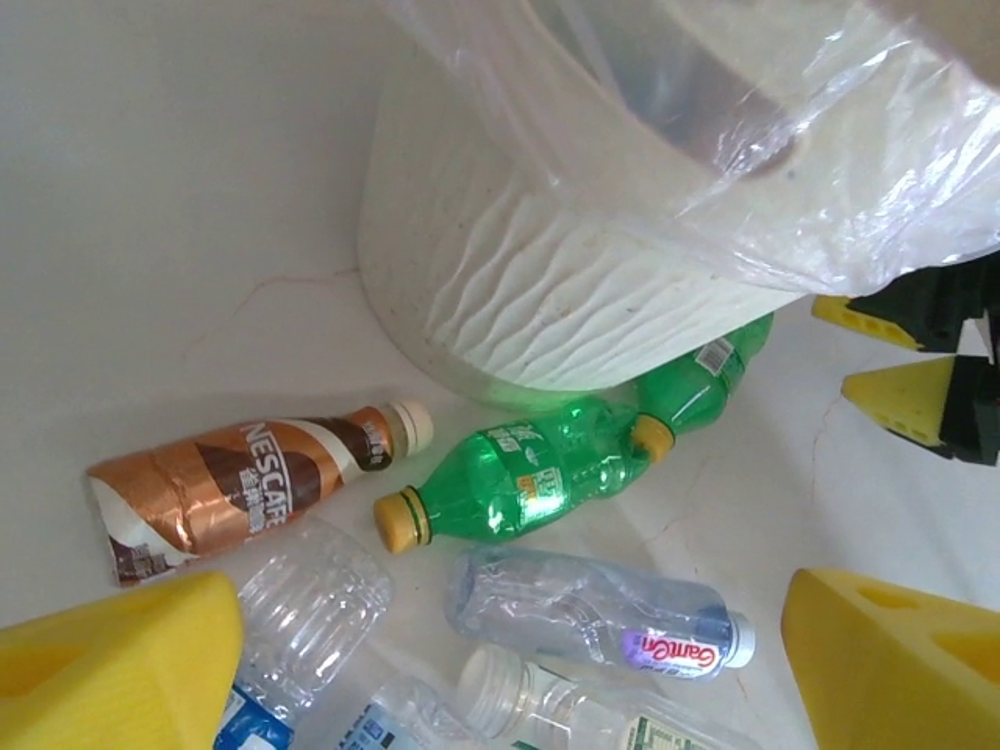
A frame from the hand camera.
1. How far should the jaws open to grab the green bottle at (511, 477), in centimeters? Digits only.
5.8
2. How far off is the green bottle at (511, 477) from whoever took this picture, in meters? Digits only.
0.319
